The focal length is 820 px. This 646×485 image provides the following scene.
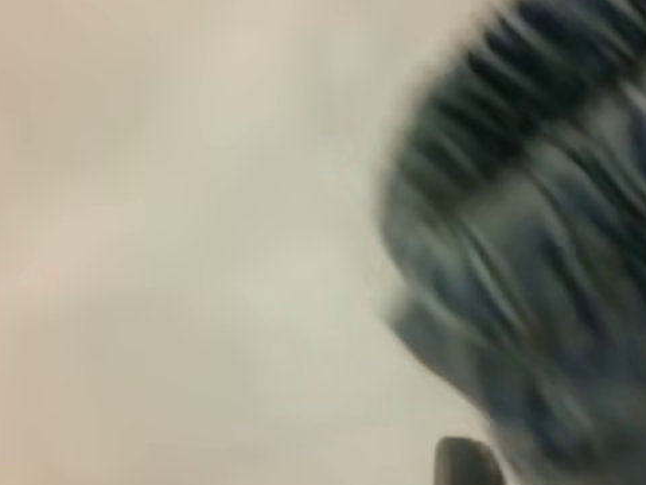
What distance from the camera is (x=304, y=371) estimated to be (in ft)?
0.71

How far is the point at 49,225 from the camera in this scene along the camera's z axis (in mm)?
223

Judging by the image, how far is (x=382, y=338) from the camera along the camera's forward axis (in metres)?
0.20

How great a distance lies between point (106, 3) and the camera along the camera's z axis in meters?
0.20

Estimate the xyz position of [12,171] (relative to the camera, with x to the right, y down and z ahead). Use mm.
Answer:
(-83, -19, 220)

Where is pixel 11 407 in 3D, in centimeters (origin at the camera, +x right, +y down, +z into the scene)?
(-9.7, 5.2, 25.4)

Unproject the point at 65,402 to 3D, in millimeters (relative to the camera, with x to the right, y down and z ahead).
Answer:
(-78, 48, 246)

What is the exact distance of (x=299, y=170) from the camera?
19.6cm

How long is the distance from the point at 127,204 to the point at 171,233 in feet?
0.05

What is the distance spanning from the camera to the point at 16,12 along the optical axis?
0.20 metres

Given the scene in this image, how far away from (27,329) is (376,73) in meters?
0.13

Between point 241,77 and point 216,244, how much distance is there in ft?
0.14

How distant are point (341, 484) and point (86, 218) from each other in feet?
0.33

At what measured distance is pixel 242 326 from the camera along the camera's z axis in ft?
0.71

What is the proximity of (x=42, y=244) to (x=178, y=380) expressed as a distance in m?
0.05

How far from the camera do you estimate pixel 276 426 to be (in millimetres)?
224

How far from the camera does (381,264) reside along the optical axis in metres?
0.20
